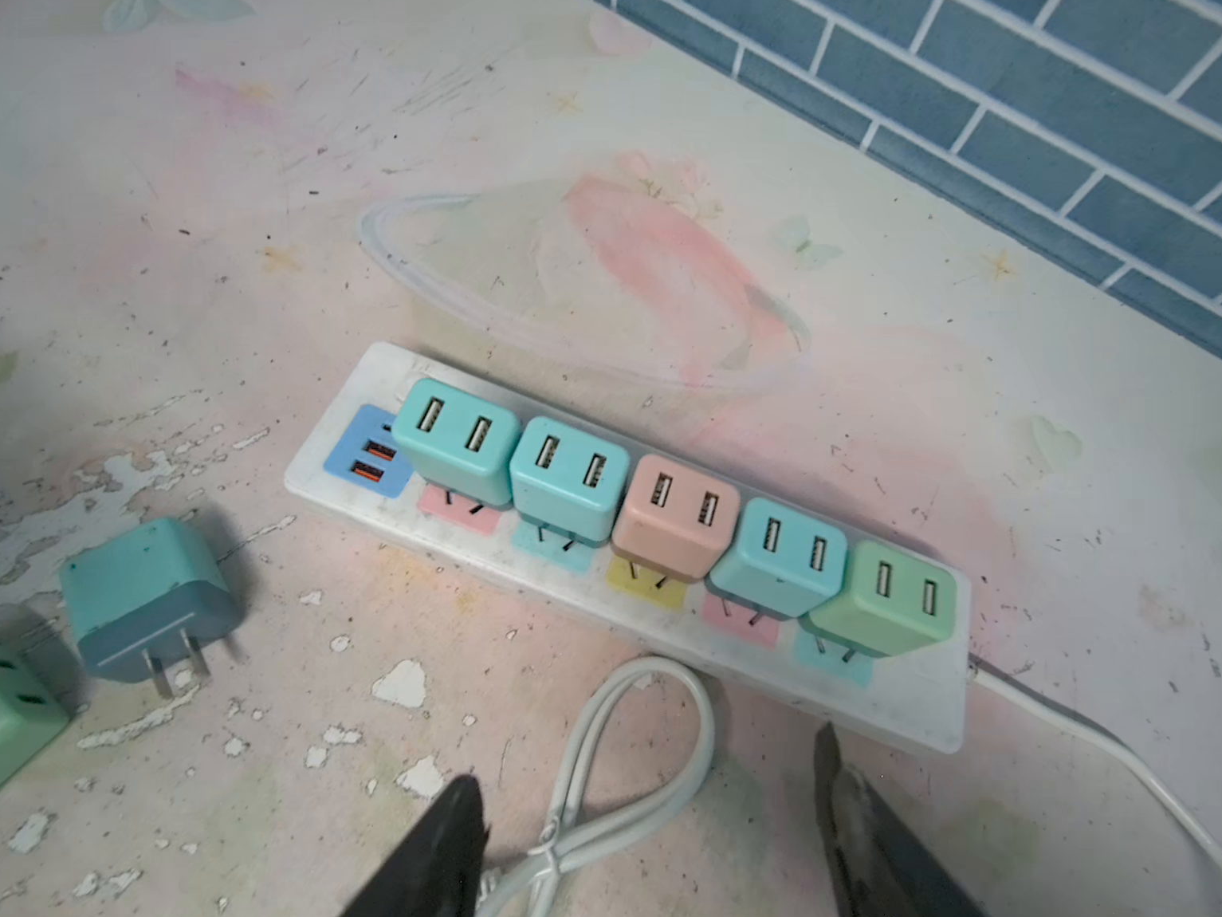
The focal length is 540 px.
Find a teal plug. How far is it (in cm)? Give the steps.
Pixel: (148, 595)
Edge pixels: (115, 538), (173, 662)
Span in the image = √((173 - 115)² + (662 - 538)²) = 137 px
Physical span ≈ 5.0 cm
Depth = focal length × physical span / span in the image = 540 × 5.0 / 137 = 19.7 cm
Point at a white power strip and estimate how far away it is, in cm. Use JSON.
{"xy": [897, 698], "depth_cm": 22.6}
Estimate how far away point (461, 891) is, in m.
0.081
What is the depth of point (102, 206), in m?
0.299
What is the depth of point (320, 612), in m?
0.234
